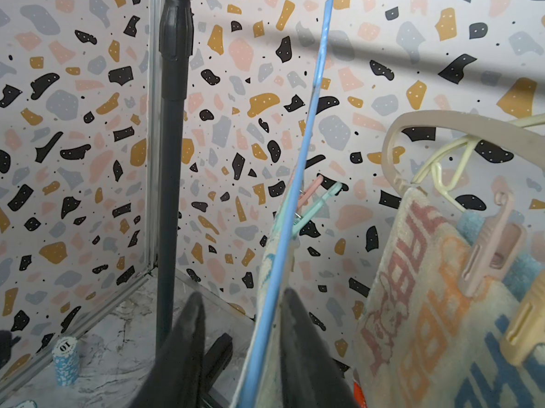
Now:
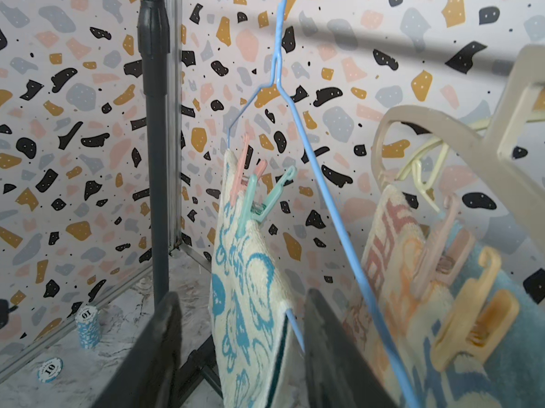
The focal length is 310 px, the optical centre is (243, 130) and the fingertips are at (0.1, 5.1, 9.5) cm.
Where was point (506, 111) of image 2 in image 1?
out of view
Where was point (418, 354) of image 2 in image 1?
[480, 350]
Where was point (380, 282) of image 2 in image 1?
[410, 284]
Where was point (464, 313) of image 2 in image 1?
[543, 305]
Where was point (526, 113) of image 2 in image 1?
out of view
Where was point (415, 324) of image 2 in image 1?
[468, 322]
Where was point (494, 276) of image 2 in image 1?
out of view
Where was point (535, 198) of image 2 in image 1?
out of view
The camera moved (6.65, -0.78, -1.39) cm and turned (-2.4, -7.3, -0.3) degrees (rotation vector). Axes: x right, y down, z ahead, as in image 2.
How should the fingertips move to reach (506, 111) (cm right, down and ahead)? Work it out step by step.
Same point in image 1: out of view, so can't triangulate
Depth by eye ~ 15.7 cm
Right of the camera = (x - centre x) * depth / focal length = (506 - 243) * 15.7 / 310 = 13.3 cm
Down from the camera = (y - centre y) * depth / focal length = (111 - 130) * 15.7 / 310 = -1.0 cm
From the fingertips = (right, down, depth) - fingertips = (13.3, -1.0, 15.7) - (0.1, 5.1, 9.5) = (13.2, -6.1, 6.2) cm
Between the fingers? no
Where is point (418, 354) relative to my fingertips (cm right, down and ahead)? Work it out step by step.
Same point in image 1: (480, 350)
Lens distortion: small
With the camera's turn undone = (480, 350) rotated by (2.4, 7.3, 0.3) degrees = (540, 356)
Shift in x = 540 - 418 = 122 px
Pixels from centre = 540 - 243 = 297 px
Depth = (focal length * move right - pixels from centre * move ahead) / shift = (310 * 6.65 - 297 * (-1.39)) / 122 = (2061.5 - (-412.83)) / 122 = 2474.33 / 122 = 20.3 cm
Right of the camera ~ 11.5 cm
Down from the camera ~ 13.8 cm
From the fingertips = (right, down, depth) - fingertips = (11.5, 13.8, 20.3) - (0.1, 5.1, 9.5) = (11.4, 8.7, 10.8) cm
Between the fingers? no
